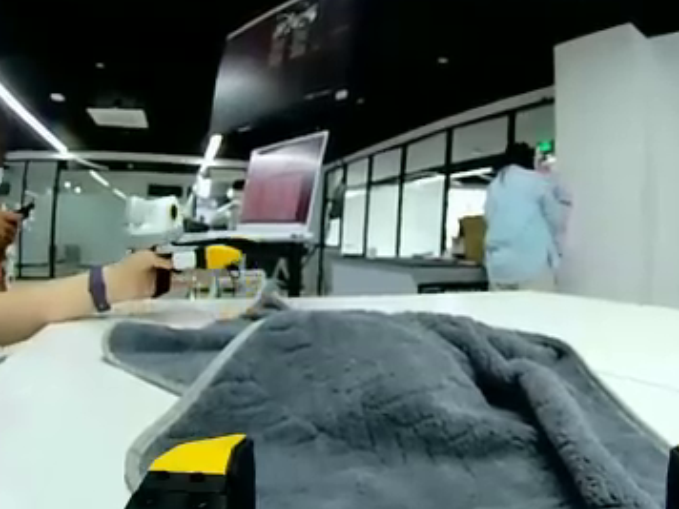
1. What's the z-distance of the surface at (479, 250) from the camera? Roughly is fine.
3.42 metres
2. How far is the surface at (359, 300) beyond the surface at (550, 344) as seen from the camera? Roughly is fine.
0.55 metres
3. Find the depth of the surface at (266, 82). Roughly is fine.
1.00 metres
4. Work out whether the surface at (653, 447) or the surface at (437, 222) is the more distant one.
the surface at (437, 222)
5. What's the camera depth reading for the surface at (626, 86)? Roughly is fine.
2.05 metres
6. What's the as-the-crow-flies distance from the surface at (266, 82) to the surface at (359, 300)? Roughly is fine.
0.62 metres
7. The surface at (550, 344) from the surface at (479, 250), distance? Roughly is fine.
3.31 metres
